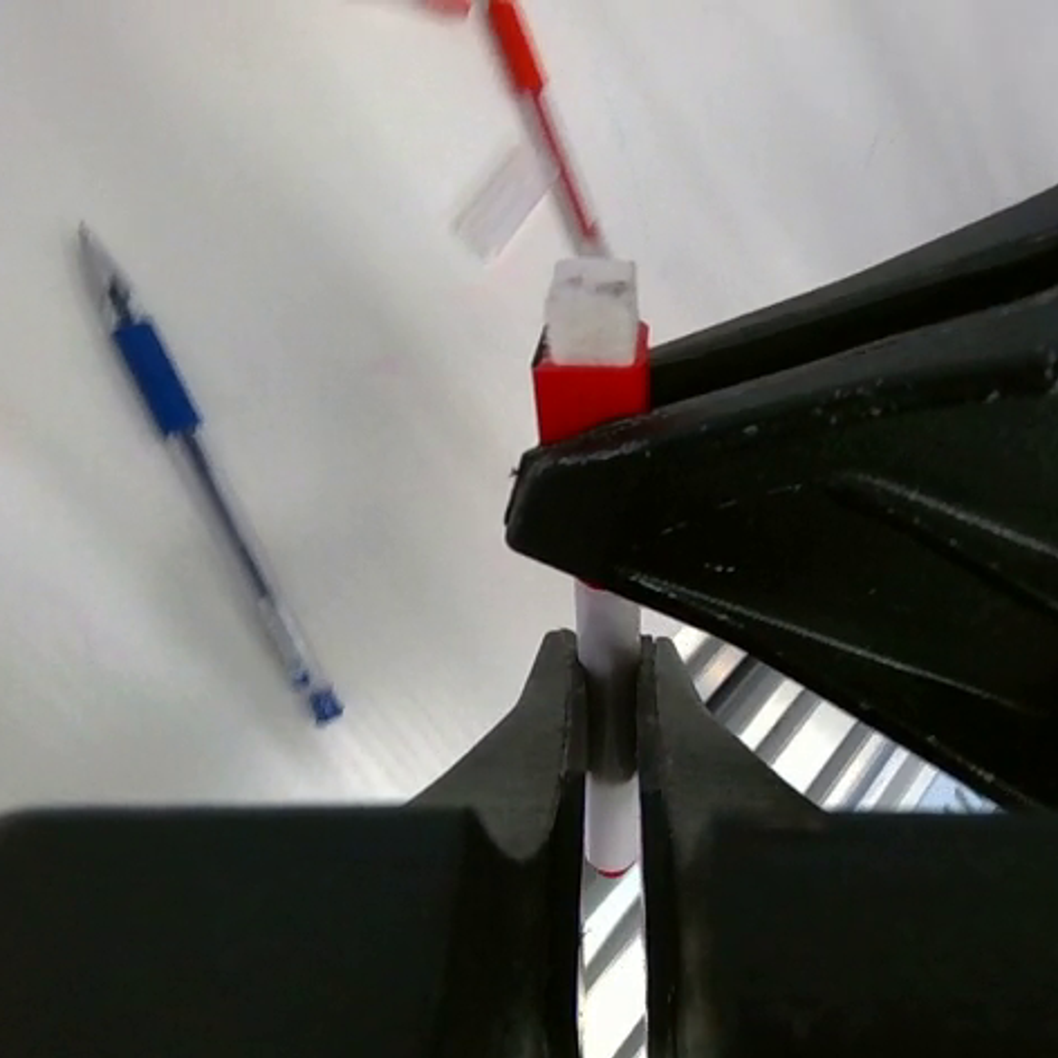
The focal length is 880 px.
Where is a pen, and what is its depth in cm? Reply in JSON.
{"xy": [131, 330], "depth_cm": 21.4}
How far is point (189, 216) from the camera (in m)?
0.23
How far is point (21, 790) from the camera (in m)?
0.20
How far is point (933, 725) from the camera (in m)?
0.10
